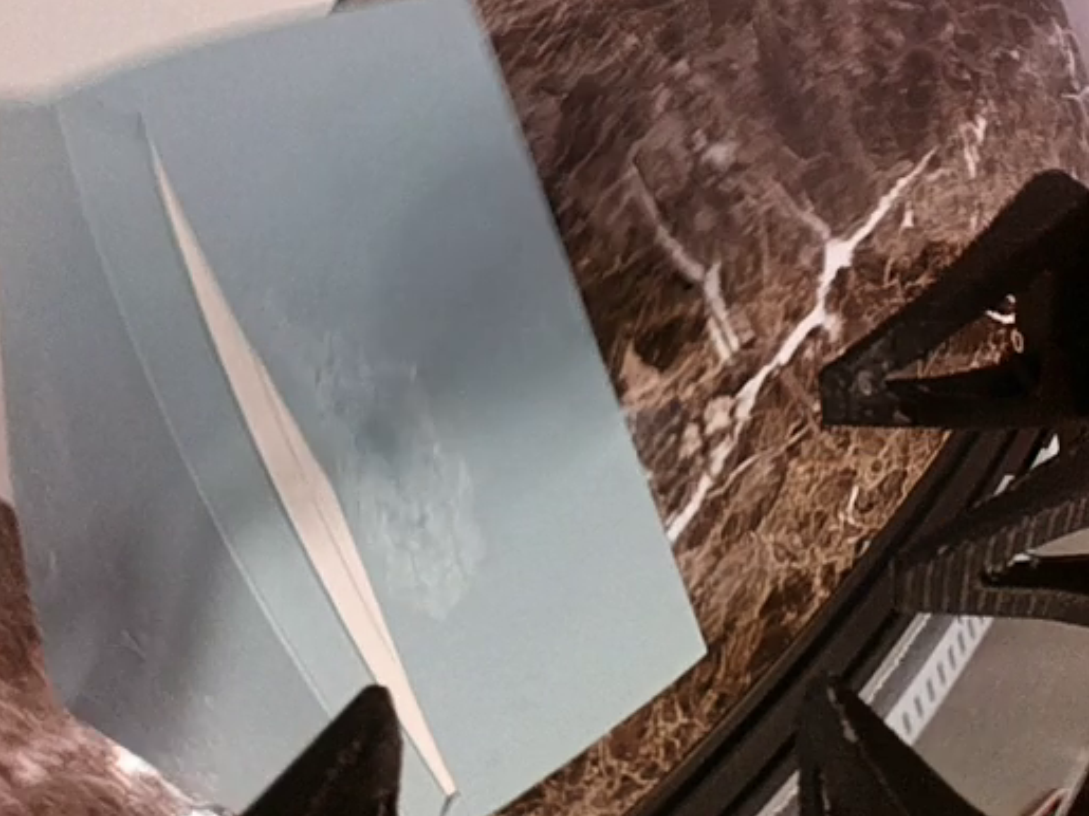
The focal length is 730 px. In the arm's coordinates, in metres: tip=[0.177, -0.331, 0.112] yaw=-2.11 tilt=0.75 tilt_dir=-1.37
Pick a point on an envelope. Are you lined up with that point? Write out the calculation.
Envelope: at (322, 457)
Going straight down, the gripper lands at: (392, 576)
Gap right in the picture ≈ -0.016 m
Gap up in the picture ≈ 0.030 m
Picture right, in the arm's axes = (cos(yaw), sin(yaw)) = (cos(-2.11), sin(-2.11)) = (-0.513, -0.858)
Picture up, in the arm's axes = (-sin(yaw), cos(yaw)) = (0.858, -0.513)
Move = gap right * picture right + gap up * picture up = -0.016 * (-0.513, -0.858) + 0.030 * (0.858, -0.513) = (0.034, -0.002) m
Goal = tip + move = (0.177, -0.331) + (0.034, -0.002) = (0.211, -0.333) m
Length of the move = sqrt(0.034^2 + (-0.002)^2) = 0.034 m
Lined up (within 0.02 m)? 0.034 >= 0.02, so no
